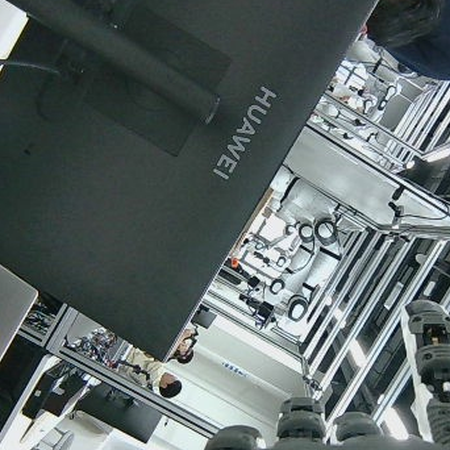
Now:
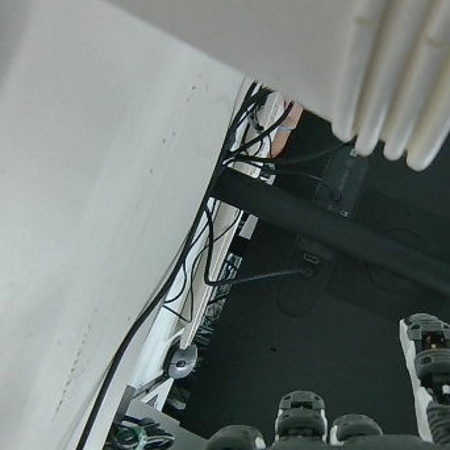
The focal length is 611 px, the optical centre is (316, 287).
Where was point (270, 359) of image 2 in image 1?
[24, 162]
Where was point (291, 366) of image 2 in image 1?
[44, 171]
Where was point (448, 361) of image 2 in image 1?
moved
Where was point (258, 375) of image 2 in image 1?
[11, 176]
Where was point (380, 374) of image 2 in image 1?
[127, 189]
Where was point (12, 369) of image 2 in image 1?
out of view
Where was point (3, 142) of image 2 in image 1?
out of view
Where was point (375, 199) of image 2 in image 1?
[145, 16]
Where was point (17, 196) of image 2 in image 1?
out of view
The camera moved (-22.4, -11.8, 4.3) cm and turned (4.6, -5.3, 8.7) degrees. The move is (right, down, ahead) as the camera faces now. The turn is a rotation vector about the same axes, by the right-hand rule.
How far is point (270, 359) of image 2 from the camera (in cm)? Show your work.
In image 1: (24, 162)
Lens distortion: small
Without the rotation = (24, 162) rotated by (-4.6, 5.3, -8.7) degrees = (82, 255)
Disparity in x = 82 - 270 = -188 px
Pixels from centre = 82 - 316 = -234 px
Depth = (focal length * move right - pixels from centre * move ahead) / disparity = (611 * (-22.4) - (-234) * 4.3) / (-188) = (-13686.4 - (-1006.2)) / (-188) = -12680.2 / (-188) = 67.4 cm
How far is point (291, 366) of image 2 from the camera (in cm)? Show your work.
In image 1: (44, 171)
Lens distortion: small
Without the rotation = (44, 171) rotated by (-4.6, 5.3, -8.7) degrees = (101, 260)
Disparity in x = 101 - 291 = -190 px
Pixels from centre = 101 - 316 = -215 px
Depth = (focal length * move right - pixels from centre * move ahead) / disparity = (611 * (-22.4) - (-215) * 4.3) / (-190) = (-13686.4 - (-924.5)) / (-190) = -12761.9 / (-190) = 67.2 cm
